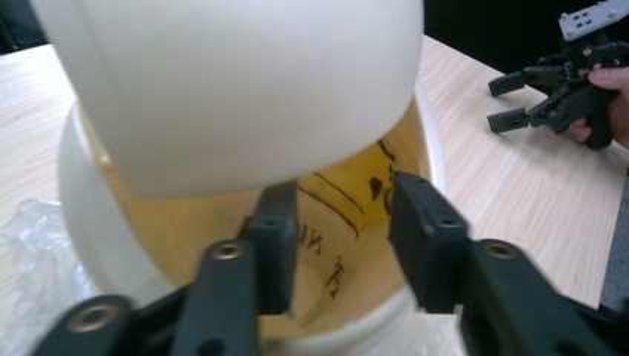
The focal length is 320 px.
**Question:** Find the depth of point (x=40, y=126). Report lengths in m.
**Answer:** Estimated at 0.298 metres.

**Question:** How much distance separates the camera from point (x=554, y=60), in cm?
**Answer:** 38.9 centimetres.

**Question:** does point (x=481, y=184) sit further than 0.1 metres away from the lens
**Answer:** Yep

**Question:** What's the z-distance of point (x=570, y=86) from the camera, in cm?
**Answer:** Close to 34.4 centimetres.

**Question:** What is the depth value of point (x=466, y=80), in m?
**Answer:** It's roughly 0.461 metres from the lens.

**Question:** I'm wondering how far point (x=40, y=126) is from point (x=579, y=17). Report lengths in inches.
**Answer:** 21.1 inches or so.

